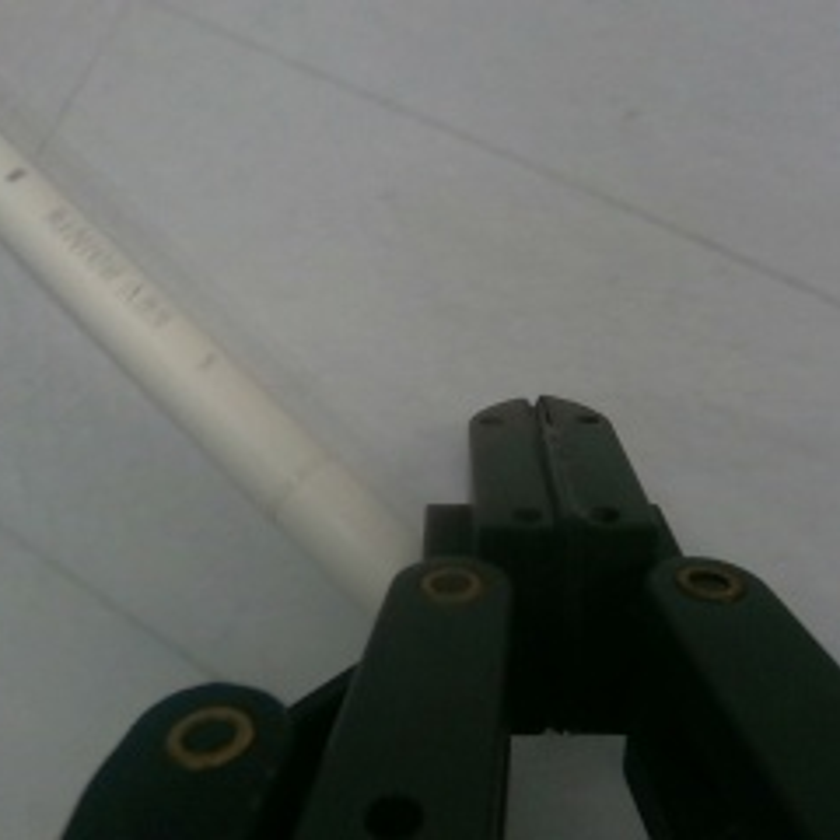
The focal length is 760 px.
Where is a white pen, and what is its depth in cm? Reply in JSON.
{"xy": [110, 299], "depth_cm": 13.1}
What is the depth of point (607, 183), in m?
0.12
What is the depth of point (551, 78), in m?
0.12
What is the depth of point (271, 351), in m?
0.12
